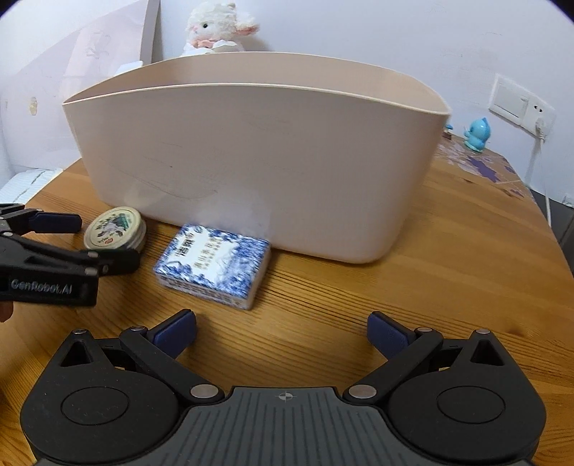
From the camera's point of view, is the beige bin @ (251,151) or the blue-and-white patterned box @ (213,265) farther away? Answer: blue-and-white patterned box
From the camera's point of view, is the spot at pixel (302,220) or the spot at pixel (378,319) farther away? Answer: spot at pixel (302,220)
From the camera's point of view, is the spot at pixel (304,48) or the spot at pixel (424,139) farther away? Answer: spot at pixel (304,48)
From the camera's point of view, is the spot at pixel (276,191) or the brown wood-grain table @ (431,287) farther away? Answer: brown wood-grain table @ (431,287)
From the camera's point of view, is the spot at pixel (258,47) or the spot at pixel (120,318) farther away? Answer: spot at pixel (258,47)
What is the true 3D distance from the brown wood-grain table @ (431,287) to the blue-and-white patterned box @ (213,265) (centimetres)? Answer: 15.2
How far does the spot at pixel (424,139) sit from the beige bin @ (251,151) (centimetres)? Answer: 8.3
